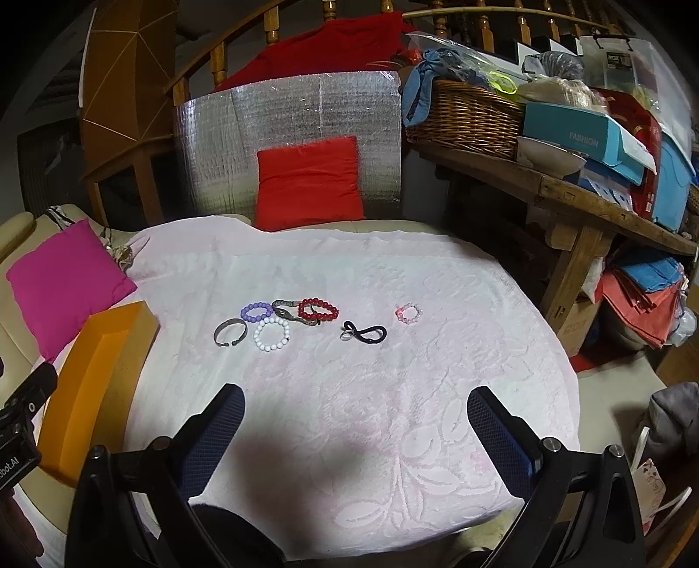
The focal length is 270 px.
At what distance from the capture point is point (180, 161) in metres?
0.914

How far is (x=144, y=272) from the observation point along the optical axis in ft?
2.173

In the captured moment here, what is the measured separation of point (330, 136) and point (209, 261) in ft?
2.332

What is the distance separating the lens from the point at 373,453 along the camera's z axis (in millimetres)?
268

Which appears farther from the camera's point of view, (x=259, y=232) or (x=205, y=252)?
(x=259, y=232)

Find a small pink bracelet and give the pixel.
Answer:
(409, 313)

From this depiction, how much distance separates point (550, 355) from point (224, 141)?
1.318 meters

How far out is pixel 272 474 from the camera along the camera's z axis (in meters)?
0.246

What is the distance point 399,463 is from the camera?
10.07 inches

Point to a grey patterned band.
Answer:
(285, 313)

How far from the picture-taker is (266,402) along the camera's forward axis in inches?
12.57

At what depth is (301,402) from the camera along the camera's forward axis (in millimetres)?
320

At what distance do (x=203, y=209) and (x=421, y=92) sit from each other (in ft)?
3.490

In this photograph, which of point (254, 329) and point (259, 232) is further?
point (259, 232)

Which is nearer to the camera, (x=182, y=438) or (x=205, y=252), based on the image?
(x=182, y=438)

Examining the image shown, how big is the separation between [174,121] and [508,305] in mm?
1429

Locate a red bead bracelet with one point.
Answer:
(318, 309)

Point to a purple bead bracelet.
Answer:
(257, 312)

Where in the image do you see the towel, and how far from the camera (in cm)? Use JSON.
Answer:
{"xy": [393, 415], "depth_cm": 30.3}

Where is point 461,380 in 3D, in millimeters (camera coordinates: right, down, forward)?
(147, 99, 338)

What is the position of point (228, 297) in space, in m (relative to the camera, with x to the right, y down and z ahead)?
(-0.256, -0.022, 0.509)

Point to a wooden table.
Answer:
[581, 197]

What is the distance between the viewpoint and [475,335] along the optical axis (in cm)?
40.2
